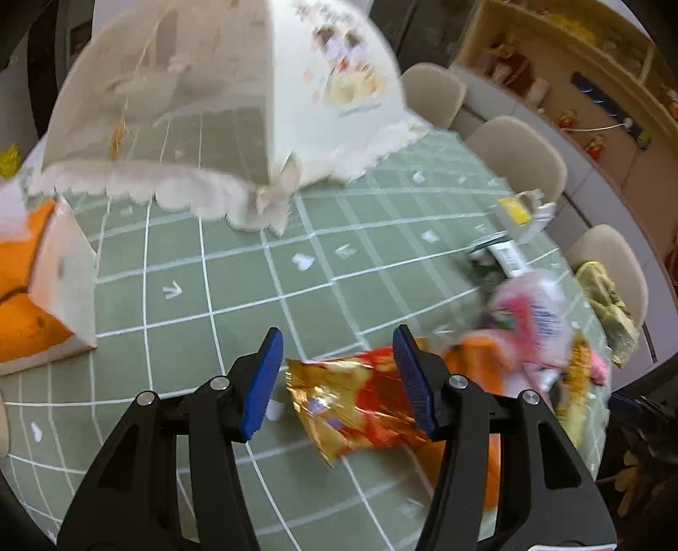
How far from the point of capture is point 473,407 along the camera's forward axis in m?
0.060

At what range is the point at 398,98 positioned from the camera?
14.49 inches

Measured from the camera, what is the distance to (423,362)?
0.086 m

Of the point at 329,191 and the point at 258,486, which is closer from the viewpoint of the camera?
the point at 258,486

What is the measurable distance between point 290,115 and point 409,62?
145.6cm

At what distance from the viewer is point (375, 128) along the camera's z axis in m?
0.323

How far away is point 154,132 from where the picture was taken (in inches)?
10.01

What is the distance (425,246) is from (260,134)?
241 millimetres

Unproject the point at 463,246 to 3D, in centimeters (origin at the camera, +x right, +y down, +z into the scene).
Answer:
(13.8, -2.7, 25.8)

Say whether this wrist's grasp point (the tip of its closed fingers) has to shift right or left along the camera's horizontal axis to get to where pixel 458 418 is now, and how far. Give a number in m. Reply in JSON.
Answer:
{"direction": "right", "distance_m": 0.034}

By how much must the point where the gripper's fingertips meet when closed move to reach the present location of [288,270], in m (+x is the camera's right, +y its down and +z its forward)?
(-0.035, -0.035, 0.056)

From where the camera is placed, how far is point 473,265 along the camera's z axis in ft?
0.790

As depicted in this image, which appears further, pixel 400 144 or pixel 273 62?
pixel 400 144

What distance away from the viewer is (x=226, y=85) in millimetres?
363

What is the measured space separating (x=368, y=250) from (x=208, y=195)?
0.480 ft

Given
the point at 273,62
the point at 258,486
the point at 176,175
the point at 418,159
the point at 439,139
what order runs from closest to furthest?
the point at 258,486 < the point at 273,62 < the point at 176,175 < the point at 418,159 < the point at 439,139

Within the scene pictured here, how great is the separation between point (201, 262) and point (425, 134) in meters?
0.460

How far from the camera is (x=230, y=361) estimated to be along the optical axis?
139 mm

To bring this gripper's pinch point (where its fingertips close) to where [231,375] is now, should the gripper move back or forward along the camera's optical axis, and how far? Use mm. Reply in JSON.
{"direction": "back", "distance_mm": 49}

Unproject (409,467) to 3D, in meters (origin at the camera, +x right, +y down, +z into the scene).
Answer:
(0.046, 0.123, 0.123)

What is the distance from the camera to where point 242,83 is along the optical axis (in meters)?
0.380

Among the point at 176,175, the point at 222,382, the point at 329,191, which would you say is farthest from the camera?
the point at 329,191

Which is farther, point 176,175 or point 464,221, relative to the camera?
point 464,221

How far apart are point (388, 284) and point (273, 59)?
8.54 inches

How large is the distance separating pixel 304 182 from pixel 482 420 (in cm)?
21.0

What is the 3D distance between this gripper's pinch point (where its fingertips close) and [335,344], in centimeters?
3.5

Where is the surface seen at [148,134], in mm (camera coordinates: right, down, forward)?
(-255, -185, 248)
